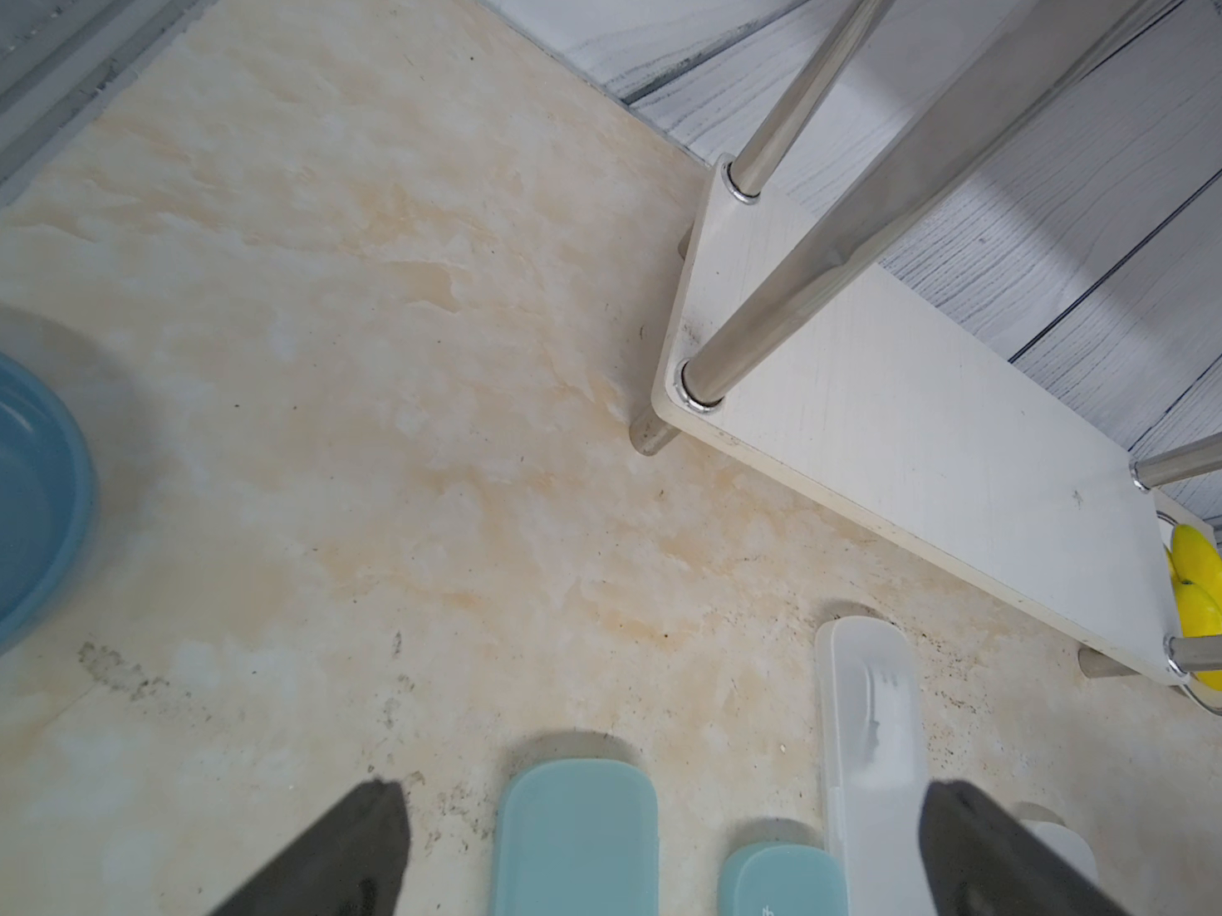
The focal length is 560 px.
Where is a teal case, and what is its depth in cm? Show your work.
Pixel: (575, 882)
Endpoints: (495, 854), (658, 854)
Size in pixels = 658 - 495 = 163 px
Real size ≈ 7.5 cm
Depth = focal length * real size / size in pixels = 560 * 7.5 / 163 = 25.8 cm
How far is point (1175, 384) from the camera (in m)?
0.584
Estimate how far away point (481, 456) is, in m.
0.293
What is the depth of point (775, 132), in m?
0.325
